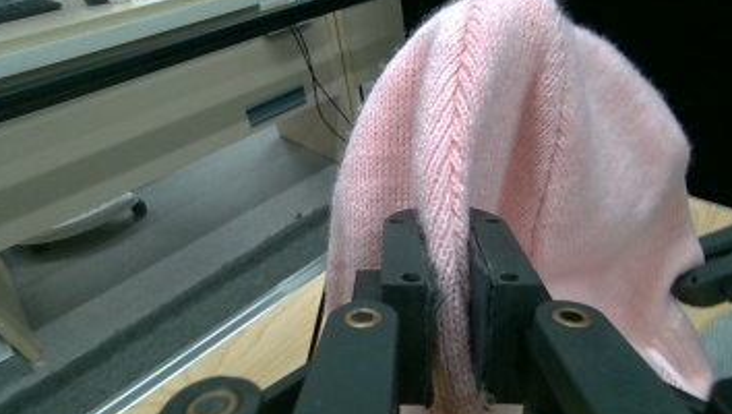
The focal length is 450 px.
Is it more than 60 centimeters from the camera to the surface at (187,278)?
Yes.
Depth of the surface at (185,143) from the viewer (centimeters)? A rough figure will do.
129 centimeters from the camera.
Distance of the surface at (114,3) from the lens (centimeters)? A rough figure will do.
Approximately 116 centimeters.
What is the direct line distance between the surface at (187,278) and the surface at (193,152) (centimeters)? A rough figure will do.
Close to 38 centimeters.
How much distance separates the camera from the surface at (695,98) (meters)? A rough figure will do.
I'd say 0.96 meters.
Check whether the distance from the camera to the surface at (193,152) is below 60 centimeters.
No.
